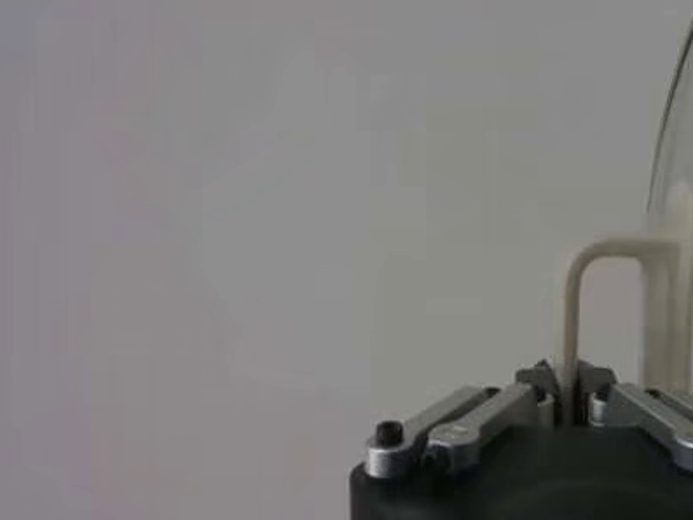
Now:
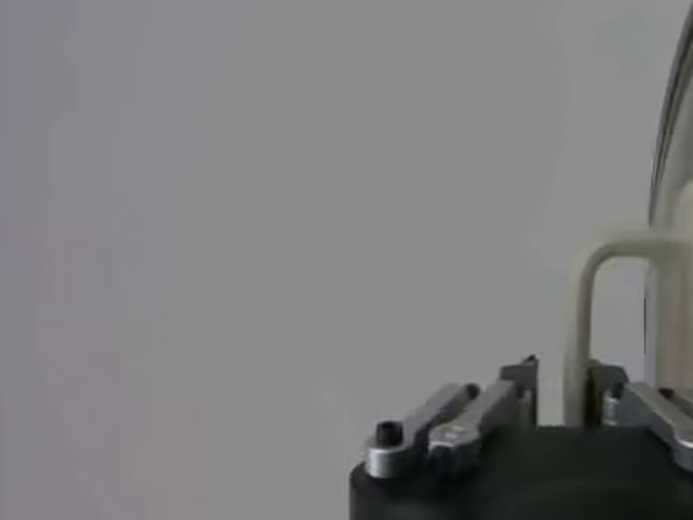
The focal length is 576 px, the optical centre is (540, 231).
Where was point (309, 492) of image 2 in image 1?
[395, 312]
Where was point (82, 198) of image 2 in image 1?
[186, 24]
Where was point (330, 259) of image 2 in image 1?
[415, 85]
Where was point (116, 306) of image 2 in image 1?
[218, 129]
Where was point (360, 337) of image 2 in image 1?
[443, 163]
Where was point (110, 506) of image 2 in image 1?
[217, 319]
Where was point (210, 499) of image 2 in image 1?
[304, 316]
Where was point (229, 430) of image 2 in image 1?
[321, 251]
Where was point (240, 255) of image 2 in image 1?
[330, 81]
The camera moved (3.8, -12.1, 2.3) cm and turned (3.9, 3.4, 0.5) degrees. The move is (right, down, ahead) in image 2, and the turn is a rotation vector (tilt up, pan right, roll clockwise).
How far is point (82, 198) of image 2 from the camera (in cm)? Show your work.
Match in image 1: (186, 24)
Lens distortion: small
Without the rotation = (186, 24) rotated by (-3.9, -3.4, -0.5) degrees = (144, 63)
Parallax in y = 63 - 198 = -135 px
Pixels from centre = 63 - 231 = -168 px
Depth = (focal length * move down - pixels from centre * move ahead) / parallax = (576 * (-12.1) - (-168) * 2.3) / (-135) = (-6969.6 - (-386.4)) / (-135) = -6583.2 / (-135) = 48.8 cm
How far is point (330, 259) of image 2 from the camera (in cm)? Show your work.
Match in image 1: (415, 85)
Lens distortion: small
Without the rotation = (415, 85) rotated by (-3.9, -3.4, -0.5) degrees = (380, 126)
Parallax in y = 126 - 259 = -133 px
Pixels from centre = 126 - 231 = -105 px
Depth = (focal length * move down - pixels from centre * move ahead) / parallax = (576 * (-12.1) - (-105) * 2.3) / (-133) = (-6969.6 - (-241.5)) / (-133) = -6728.1 / (-133) = 50.6 cm
